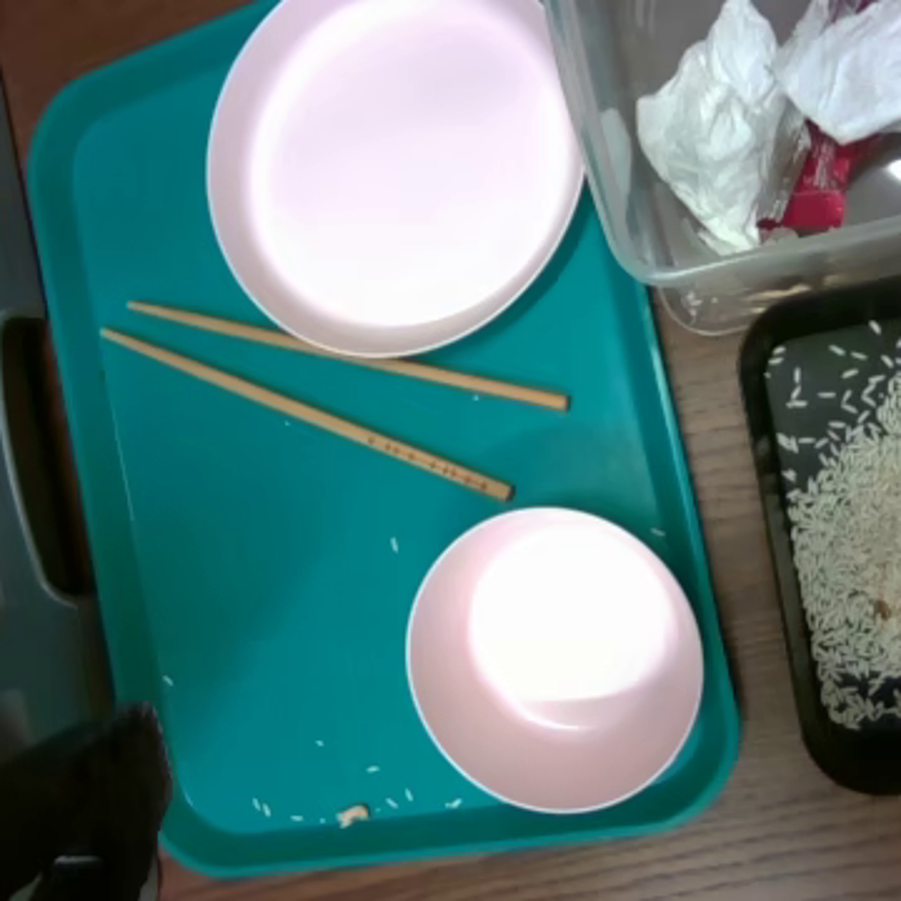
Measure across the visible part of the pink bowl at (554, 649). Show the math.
Real size: about 11.9 cm
Edge pixels: (555, 509), (555, 812)
Apparent size = 812 - 509 = 303 px
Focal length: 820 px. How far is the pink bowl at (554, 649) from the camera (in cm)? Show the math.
Distance from the camera = focal length * real size / apparent size = 820 * 11.9 / 303 = 32.2 cm
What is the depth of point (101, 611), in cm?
41.5
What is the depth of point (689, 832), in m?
0.350
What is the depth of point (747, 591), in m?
0.343
